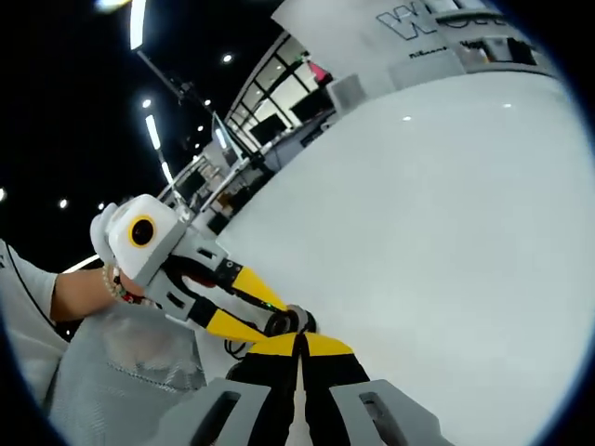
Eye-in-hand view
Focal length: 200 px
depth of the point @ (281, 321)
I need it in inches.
5.4 in
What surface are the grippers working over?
They are working over a smooth white tabletop.
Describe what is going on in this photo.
Two grippers with yellow tips meet around a small, dark, rounded object on a white table. A person wearing a beaded bracelet is on the left. Monitors and bright ceiling lights can be seen in the background.
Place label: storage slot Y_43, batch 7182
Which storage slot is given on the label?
Y_43
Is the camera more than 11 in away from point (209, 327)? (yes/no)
no
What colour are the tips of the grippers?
Yellow
